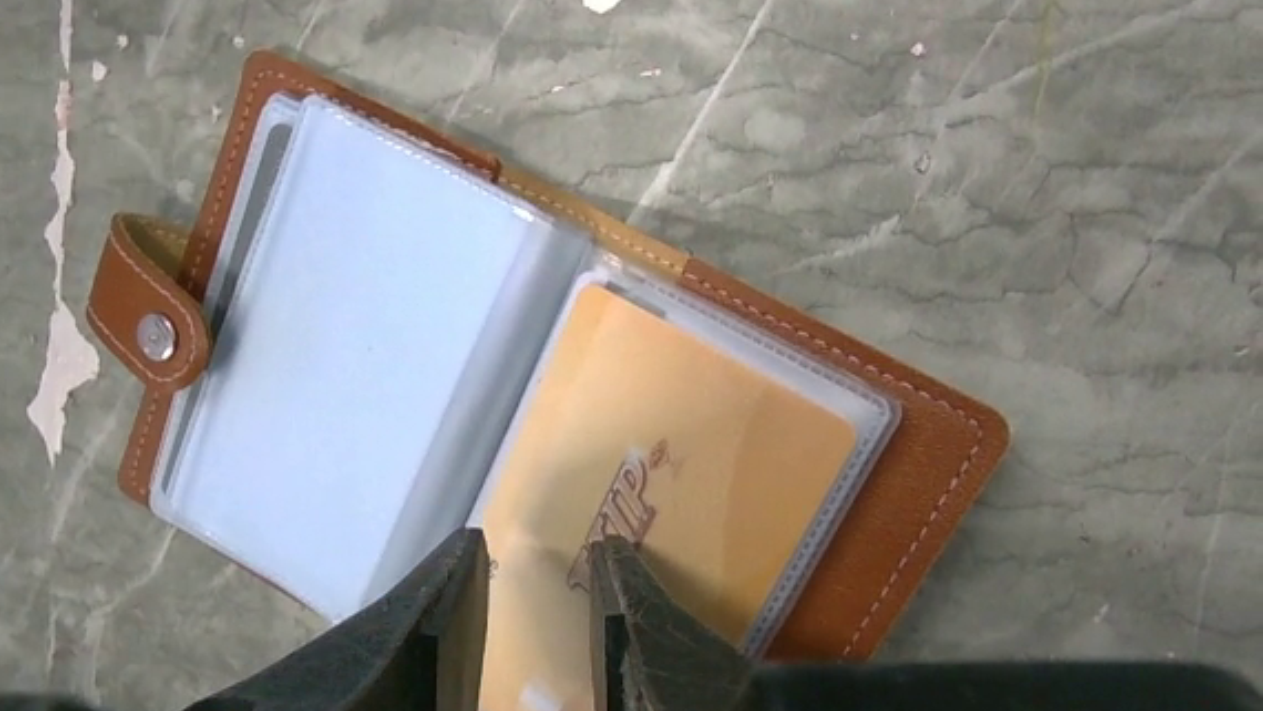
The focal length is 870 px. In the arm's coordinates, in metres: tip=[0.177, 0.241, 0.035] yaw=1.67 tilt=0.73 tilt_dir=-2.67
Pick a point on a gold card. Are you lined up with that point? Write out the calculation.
Gold card: at (654, 441)
Spot straight below the gripper: (568, 529)
Gap right in the picture ≈ 0.016 m
Gap up in the picture ≈ 0.018 m
Picture right, in the arm's axes = (cos(yaw), sin(yaw)) = (cos(1.67), sin(1.67)) = (-0.099, 0.995)
Picture up, in the arm's axes = (-sin(yaw), cos(yaw)) = (-0.995, -0.099)
Move = gap right × picture right + gap up × picture up = 0.016 × (-0.099, 0.995) + 0.018 × (-0.995, -0.099) = (-0.019, 0.014) m
New position = tip + move = (0.177, 0.241) + (-0.019, 0.014) = (0.158, 0.255) m
Length of the move = √((-0.019)² + 0.014²) = 0.024 m
Lined up (within 0.02 m)? 0.024 ≥ 0.02, so no
